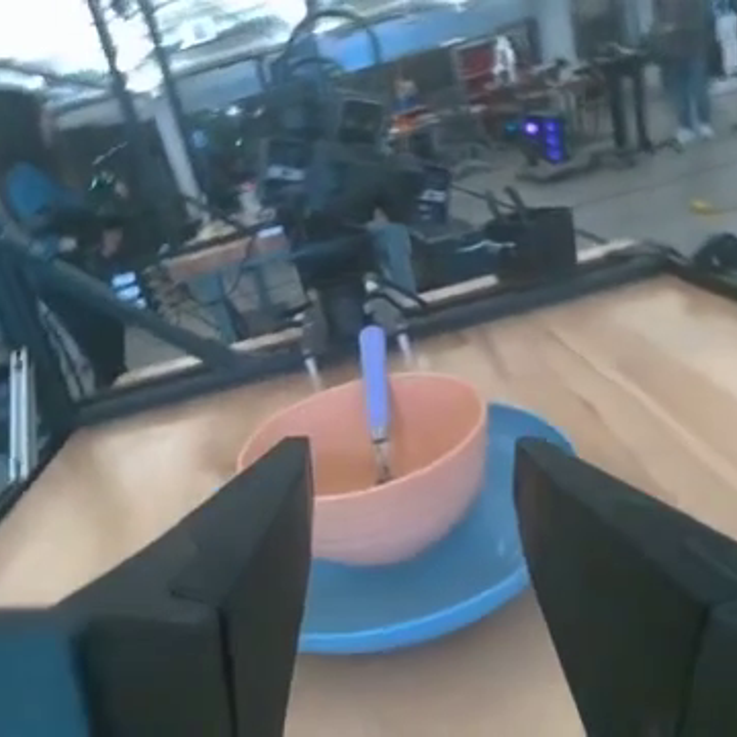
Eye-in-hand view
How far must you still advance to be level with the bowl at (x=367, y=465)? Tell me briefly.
Around 31.0 cm forward.
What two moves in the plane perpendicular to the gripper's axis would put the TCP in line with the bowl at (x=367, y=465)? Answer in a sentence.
You'd move 0.2 cm right and 17.1 cm down.
